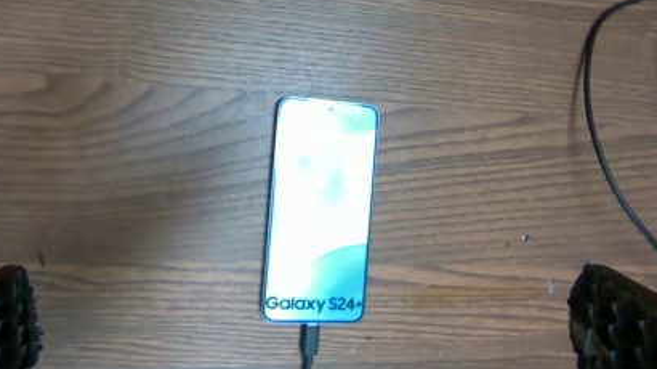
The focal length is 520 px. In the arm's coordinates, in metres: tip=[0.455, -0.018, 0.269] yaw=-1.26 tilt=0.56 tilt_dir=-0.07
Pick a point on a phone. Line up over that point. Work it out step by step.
Phone: pixel (326, 129)
Going straight down, the gripper lands at: (192, 183)
Offset right in the image ≈ 0.092 m
Offset up in the image ≈ 0.039 m
Image right, in the arm's axes = (cos(yaw), sin(yaw)) = (cos(-1.26), sin(-1.26)) = (0.306, -0.952)
Image up, in the arm's axes = (-sin(yaw), cos(yaw)) = (0.952, 0.306)
Move = offset right * image right + offset up * image up = 0.092 * (0.306, -0.952) + 0.039 * (0.952, 0.306) = (0.065, -0.076) m
New position = tip + move = (0.455, -0.018) + (0.065, -0.076) = (0.520, -0.094) m
Distance to move = sqrt(0.065^2 + (-0.076)^2) = 0.100 m
Lined up to begin with (within 0.02 m)? 0.100 >= 0.02, so no
